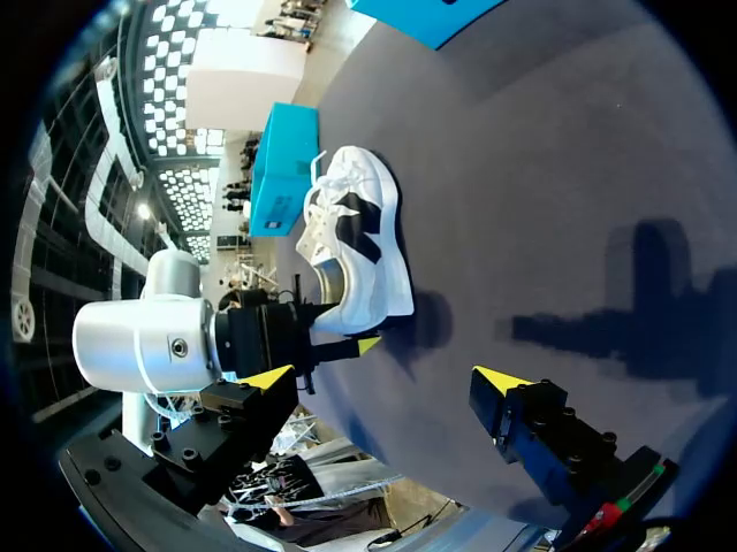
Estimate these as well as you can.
Please determine how far apart the surface at (x=427, y=179) and the surface at (x=502, y=472) are. I need it in mm. Return JSON. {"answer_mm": 360}
Which is the closer of the two, the surface at (x=502, y=472) or the surface at (x=223, y=135)? Return JSON. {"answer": "surface at (x=502, y=472)"}
Now determine: the surface at (x=513, y=351) or the surface at (x=348, y=116), which is farther from the camera? Return JSON. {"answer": "surface at (x=348, y=116)"}
is the surface at (x=282, y=450) behind the surface at (x=427, y=179) depth-wise
Return JSON. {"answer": true}
Where along the depth axis is the surface at (x=392, y=338), counting from the camera? I need it in mm. Return JSON. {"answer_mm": 346}
Distance, the surface at (x=392, y=338) to the surface at (x=513, y=351)? I need it in mm. Return JSON. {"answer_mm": 186}
